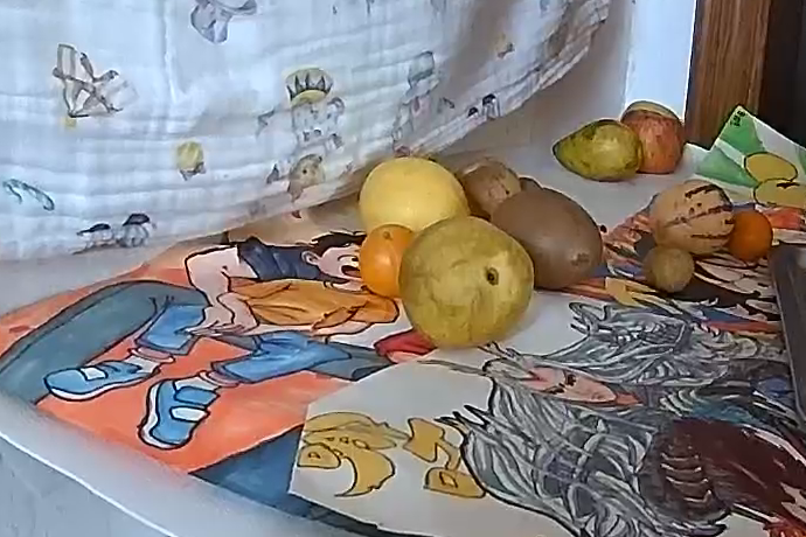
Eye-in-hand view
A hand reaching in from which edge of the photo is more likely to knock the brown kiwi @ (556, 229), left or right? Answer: right
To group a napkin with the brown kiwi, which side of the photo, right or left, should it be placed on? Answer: right
